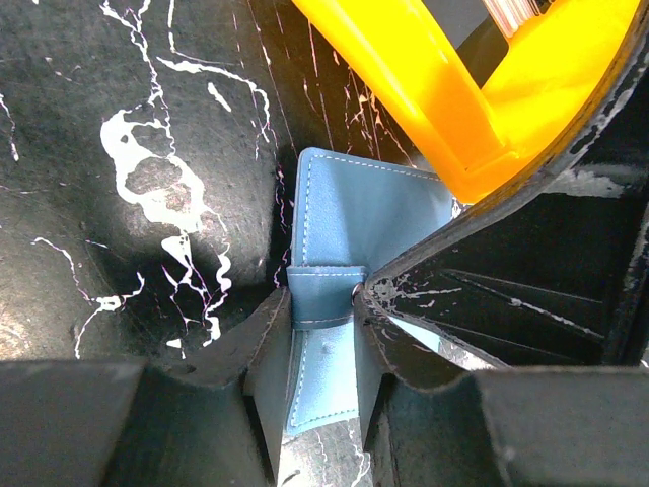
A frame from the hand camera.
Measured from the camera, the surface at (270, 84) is 146 mm away.
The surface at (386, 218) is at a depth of 157 mm.
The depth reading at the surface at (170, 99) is 130 mm.
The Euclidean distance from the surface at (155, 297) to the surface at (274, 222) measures 50 mm.
